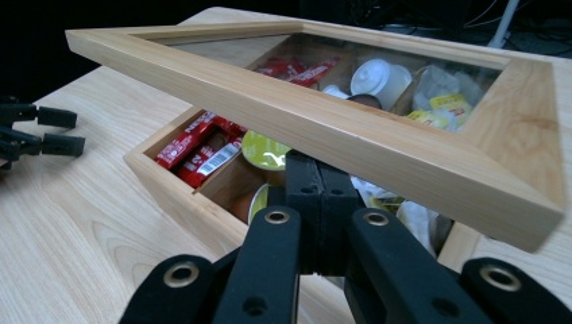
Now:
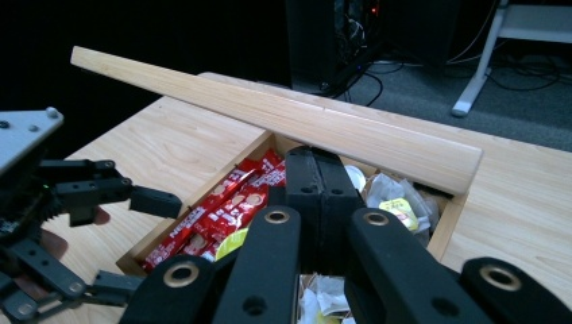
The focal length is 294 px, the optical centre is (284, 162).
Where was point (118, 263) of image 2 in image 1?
[125, 158]
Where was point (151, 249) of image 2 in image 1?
[164, 145]
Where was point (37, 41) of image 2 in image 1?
out of view
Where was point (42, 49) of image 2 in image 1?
out of view
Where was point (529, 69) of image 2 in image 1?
[551, 33]
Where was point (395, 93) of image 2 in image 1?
hidden
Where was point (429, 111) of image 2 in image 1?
hidden
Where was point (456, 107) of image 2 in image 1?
hidden
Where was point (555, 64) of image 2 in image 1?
out of view
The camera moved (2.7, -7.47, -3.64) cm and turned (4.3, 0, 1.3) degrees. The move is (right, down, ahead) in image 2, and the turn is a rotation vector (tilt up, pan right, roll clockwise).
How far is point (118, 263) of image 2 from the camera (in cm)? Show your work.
Same point in image 1: (125, 158)
Lens distortion: small
Corrected for the turn = (125, 158) rotated by (-4.3, 0, -1.3) degrees = (125, 184)
Parallax in y = 184 - 263 = -79 px
Pixels from centre = 184 - 162 = 22 px
Depth = (focal length * move down - pixels from centre * move ahead) / parallax = (294 * (-7.47) - 22 * (-3.64)) / (-79) = (-2196.18 - (-80.08)) / (-79) = -2116.1 / (-79) = 26.8 cm
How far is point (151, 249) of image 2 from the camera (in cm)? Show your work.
Same point in image 1: (164, 145)
Lens distortion: small
Corrected for the turn = (164, 145) rotated by (-4.3, 0, -1.3) degrees = (164, 170)
Parallax in y = 170 - 249 = -79 px
Pixels from centre = 170 - 162 = 8 px
Depth = (focal length * move down - pixels from centre * move ahead) / parallax = (294 * (-7.47) - 8 * (-3.64)) / (-79) = (-2196.18 - (-29.12)) / (-79) = -2167.06 / (-79) = 27.4 cm
